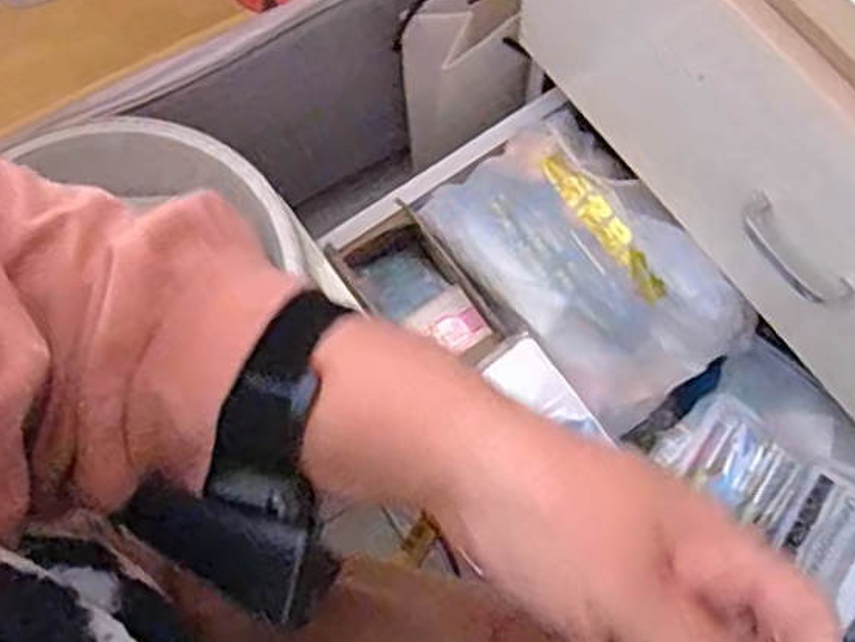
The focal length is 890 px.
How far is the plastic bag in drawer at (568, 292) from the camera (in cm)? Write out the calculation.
Edge pixels: (487, 156), (688, 382)
Actual span ≈ 20.4 cm
Span in pixels = √((688 - 487)² + (382 - 156)²) = 302 px
Depth = focal length × actual span / span in pixels = 890 × 20.4 / 302 = 60.1 cm
